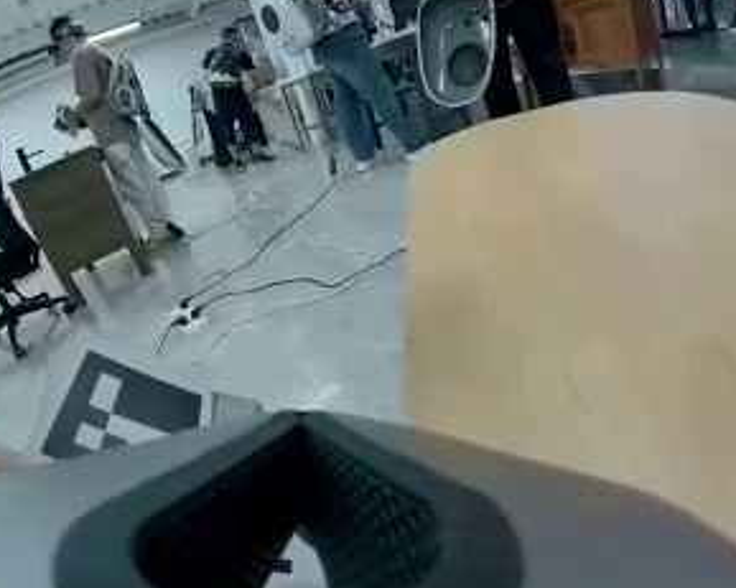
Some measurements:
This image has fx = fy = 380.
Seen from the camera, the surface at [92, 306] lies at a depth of 1.71 m.
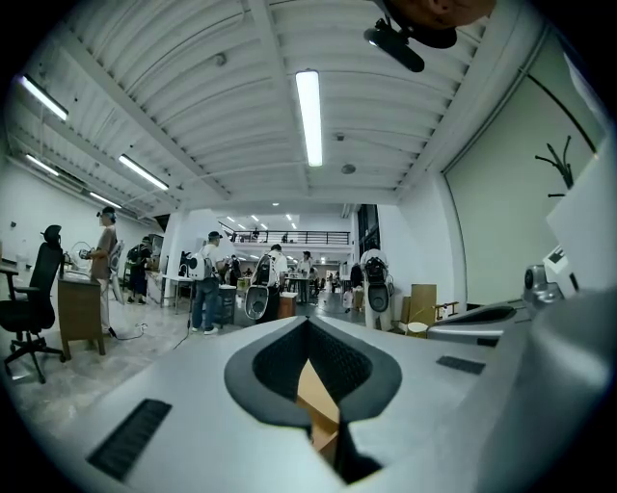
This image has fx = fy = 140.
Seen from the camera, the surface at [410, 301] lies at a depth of 2.18 m.
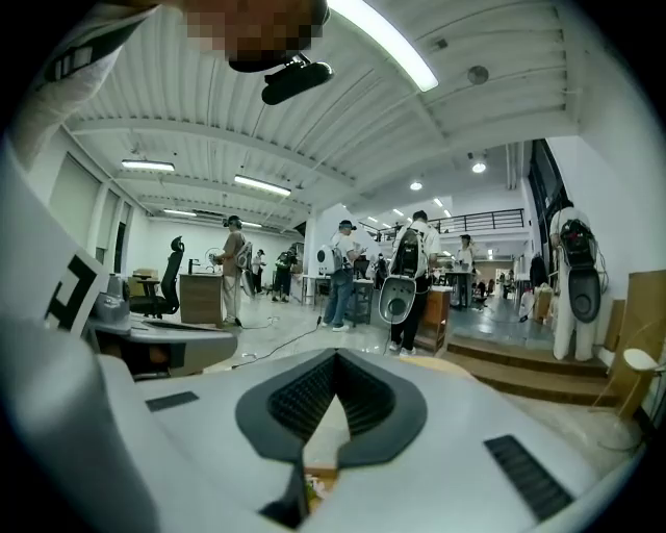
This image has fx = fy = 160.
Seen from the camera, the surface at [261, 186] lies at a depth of 2.83 m.
